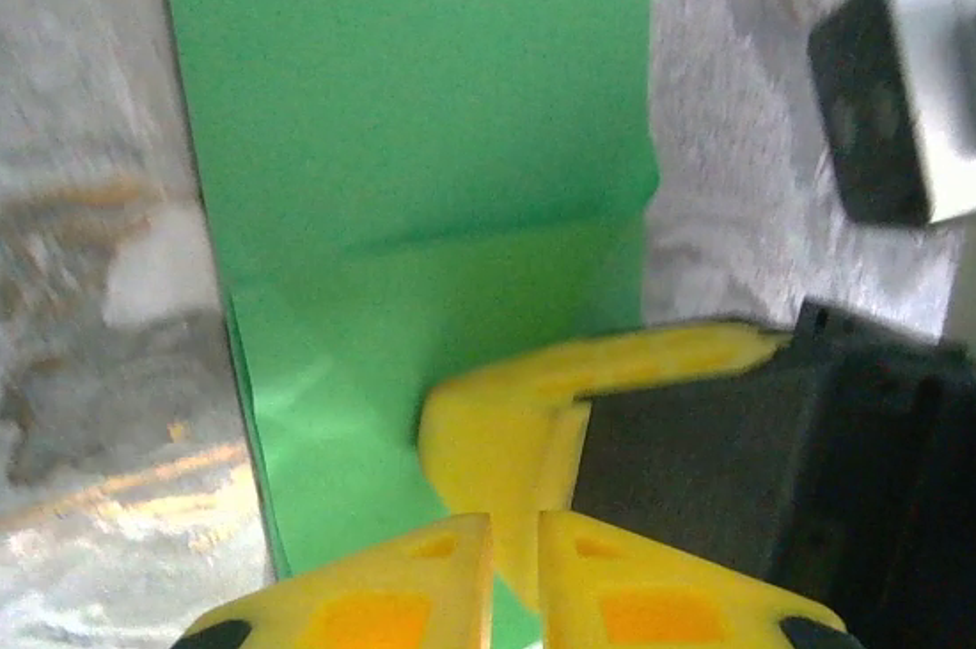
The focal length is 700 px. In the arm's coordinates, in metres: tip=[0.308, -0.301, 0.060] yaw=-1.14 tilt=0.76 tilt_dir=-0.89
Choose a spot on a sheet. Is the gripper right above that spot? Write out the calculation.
Sheet: at (407, 75)
Spot straight below the gripper: (348, 437)
Error right in the picture: about 0.014 m
Error up in the picture: about 0.062 m
Picture right, in the arm's axes = (cos(yaw), sin(yaw)) = (cos(-1.14), sin(-1.14)) = (0.418, -0.909)
Picture up, in the arm's axes = (-sin(yaw), cos(yaw)) = (0.909, 0.418)
Move = error right * picture right + error up * picture up = 0.014 * (0.418, -0.909) + 0.062 * (0.909, 0.418) = (0.062, 0.013) m
Target = tip + move = (0.308, -0.301) + (0.062, 0.013) = (0.370, -0.288) m
Distance to move = sqrt(0.062^2 + 0.013^2) = 0.063 m
Lined up (within 0.02 m)? 0.063 >= 0.02, so no
